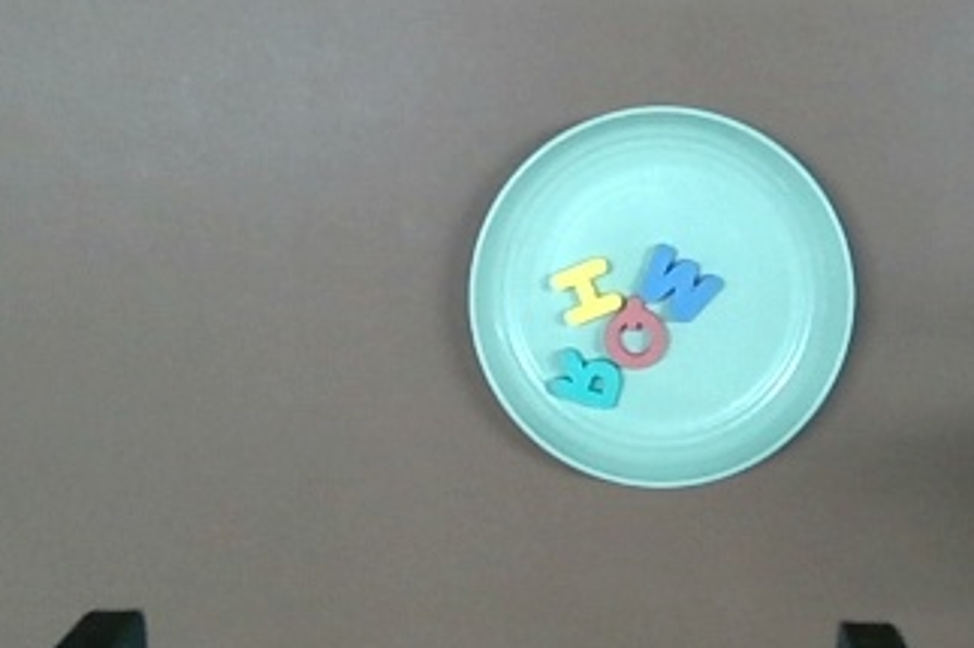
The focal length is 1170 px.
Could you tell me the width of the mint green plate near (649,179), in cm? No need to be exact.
Looks like 20 cm.
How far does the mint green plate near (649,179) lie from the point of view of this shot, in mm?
The camera is 624 mm from the mint green plate near (649,179).
